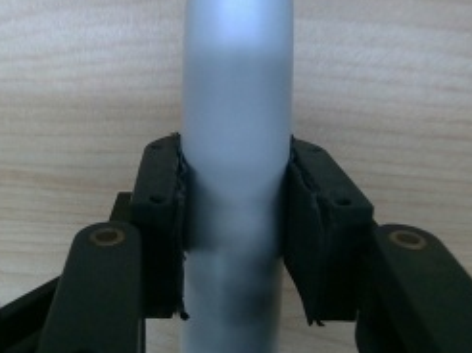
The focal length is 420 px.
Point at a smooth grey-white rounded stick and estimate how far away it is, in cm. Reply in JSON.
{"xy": [236, 29], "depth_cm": 8.1}
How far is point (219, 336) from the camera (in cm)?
9.1
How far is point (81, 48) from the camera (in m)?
0.143
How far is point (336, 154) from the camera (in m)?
0.144
